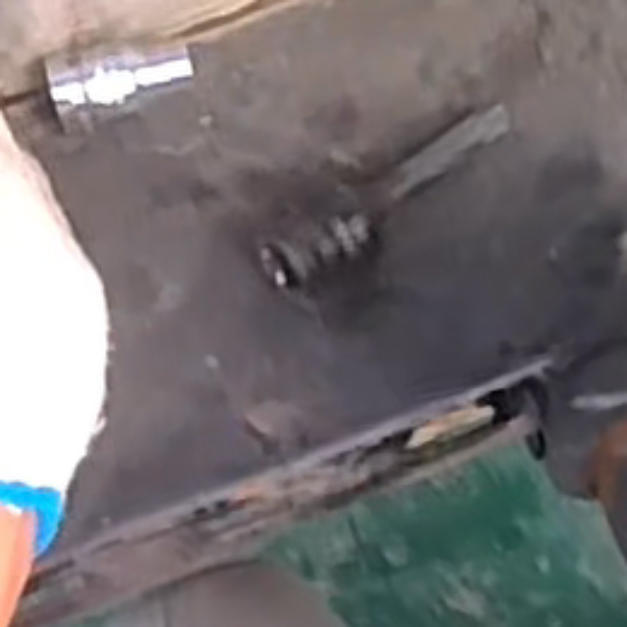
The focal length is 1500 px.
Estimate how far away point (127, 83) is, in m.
0.410
